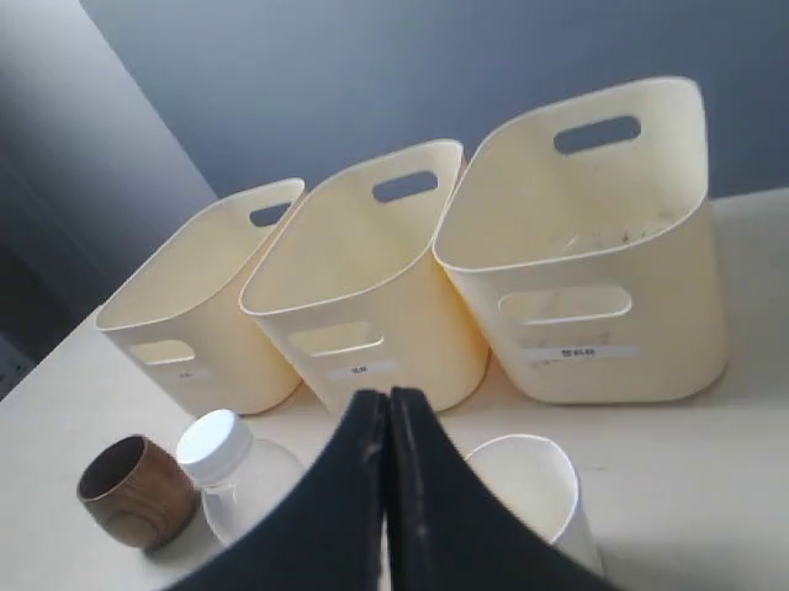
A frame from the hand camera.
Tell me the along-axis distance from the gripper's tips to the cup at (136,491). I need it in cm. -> 29.0 centimeters along the approach axis.
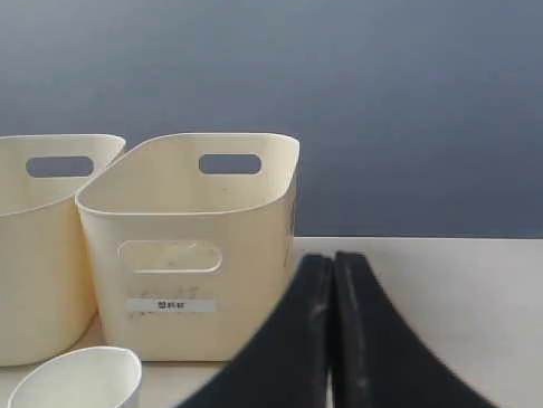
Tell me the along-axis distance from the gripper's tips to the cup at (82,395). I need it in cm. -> 18.2 centimeters along the approach axis.
